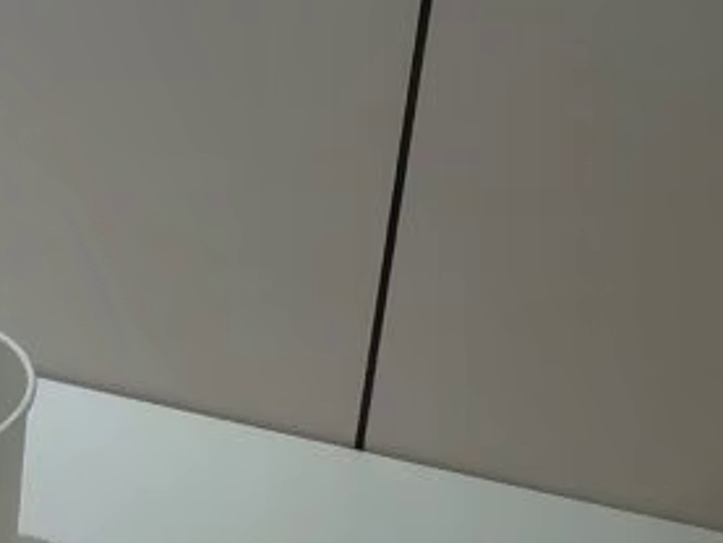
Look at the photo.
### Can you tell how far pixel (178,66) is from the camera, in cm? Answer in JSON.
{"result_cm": 43.9}

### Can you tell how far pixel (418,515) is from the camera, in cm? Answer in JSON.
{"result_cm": 46.4}

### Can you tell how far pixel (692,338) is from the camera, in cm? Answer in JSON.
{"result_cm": 43.8}

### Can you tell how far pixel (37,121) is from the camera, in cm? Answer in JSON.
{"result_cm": 46.5}

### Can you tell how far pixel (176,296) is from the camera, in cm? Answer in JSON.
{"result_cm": 48.6}

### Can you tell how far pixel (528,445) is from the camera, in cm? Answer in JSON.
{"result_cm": 47.8}

